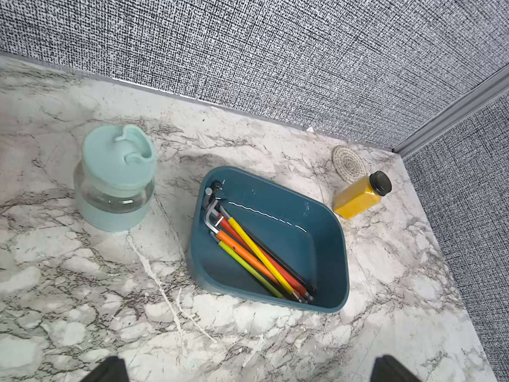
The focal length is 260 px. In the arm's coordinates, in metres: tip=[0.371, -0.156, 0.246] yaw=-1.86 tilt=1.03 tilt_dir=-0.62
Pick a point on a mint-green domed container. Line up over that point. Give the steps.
Mint-green domed container: at (117, 166)
Going straight down, the gripper lands at: (141, 366)
Offset right in the picture ≈ -0.064 m
Offset up in the picture ≈ 0.153 m
Picture right, in the arm's axes = (cos(yaw), sin(yaw)) = (cos(-1.86), sin(-1.86)) = (-0.285, -0.958)
Picture up, in the arm's axes = (-sin(yaw), cos(yaw)) = (0.958, -0.285)
Move = offset right * picture right + offset up * picture up = -0.064 * (-0.285, -0.958) + 0.153 * (0.958, -0.285) = (0.165, 0.018) m
Goal = tip + move = (0.371, -0.156) + (0.165, 0.018) = (0.536, -0.138) m
Distance to move = sqrt(0.165^2 + 0.018^2) = 0.166 m
Lined up already (within 0.02 m)? 0.166 >= 0.02, so no
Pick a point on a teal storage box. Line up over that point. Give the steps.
Teal storage box: at (294, 223)
Going straight down, the gripper lands at: (141, 366)
Offset right in the picture ≈ 0.219 m
Offset up in the picture ≈ 0.205 m
Picture right, in the arm's axes = (cos(yaw), sin(yaw)) = (cos(-1.86), sin(-1.86)) = (-0.285, -0.958)
Picture up, in the arm's axes = (-sin(yaw), cos(yaw)) = (0.958, -0.285)
Move = offset right * picture right + offset up * picture up = 0.219 * (-0.285, -0.958) + 0.205 * (0.958, -0.285) = (0.134, -0.268) m
Goal = tip + move = (0.371, -0.156) + (0.134, -0.268) = (0.505, -0.424) m
Distance to move = sqrt(0.134^2 + (-0.268)^2) = 0.300 m
Lined up already (within 0.02 m)? 0.300 >= 0.02, so no
